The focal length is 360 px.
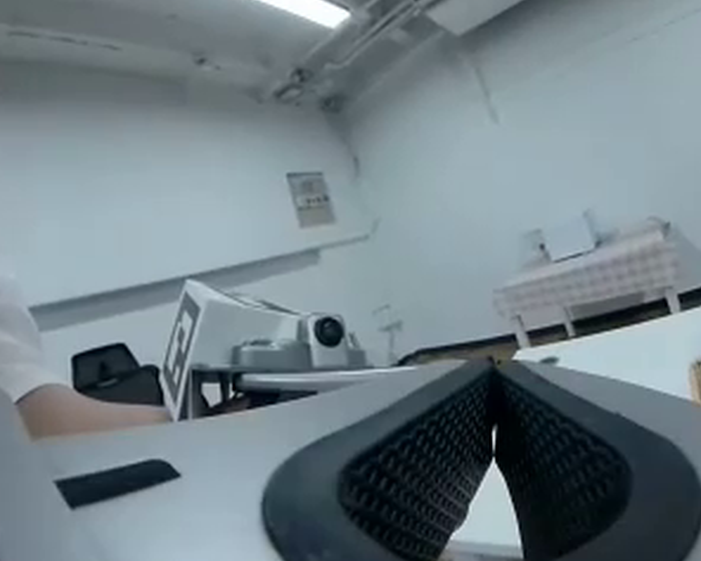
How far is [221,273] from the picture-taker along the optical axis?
2.903 metres

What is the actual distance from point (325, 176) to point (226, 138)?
3.359 ft

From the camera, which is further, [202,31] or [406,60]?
[406,60]

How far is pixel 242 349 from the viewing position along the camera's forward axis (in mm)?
186

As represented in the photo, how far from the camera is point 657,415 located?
0.199 feet

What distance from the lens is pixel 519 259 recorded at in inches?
108.98

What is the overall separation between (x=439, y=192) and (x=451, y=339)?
143.3cm

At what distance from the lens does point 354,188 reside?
3815mm

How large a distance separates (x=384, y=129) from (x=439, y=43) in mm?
1025

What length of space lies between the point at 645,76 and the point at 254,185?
10.717 ft

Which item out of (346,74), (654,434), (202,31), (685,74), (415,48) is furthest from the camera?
(346,74)

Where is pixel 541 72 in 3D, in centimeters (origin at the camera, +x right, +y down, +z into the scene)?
(141.1, -161.6, 219.8)

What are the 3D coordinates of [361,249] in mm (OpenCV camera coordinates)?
(101, -307, 3781)

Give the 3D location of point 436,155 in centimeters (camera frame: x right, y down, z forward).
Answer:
(74.4, -113.2, 309.4)

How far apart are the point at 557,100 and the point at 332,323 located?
2.841m

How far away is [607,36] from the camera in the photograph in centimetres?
173.3

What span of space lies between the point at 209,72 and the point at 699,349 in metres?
3.387

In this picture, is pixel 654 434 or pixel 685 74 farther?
pixel 685 74

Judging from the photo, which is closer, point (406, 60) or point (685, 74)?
point (685, 74)

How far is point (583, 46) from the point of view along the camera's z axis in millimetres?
1889

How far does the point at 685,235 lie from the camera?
1778mm

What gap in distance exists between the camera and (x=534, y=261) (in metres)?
2.263

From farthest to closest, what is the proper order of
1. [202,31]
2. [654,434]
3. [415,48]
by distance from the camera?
1. [415,48]
2. [202,31]
3. [654,434]
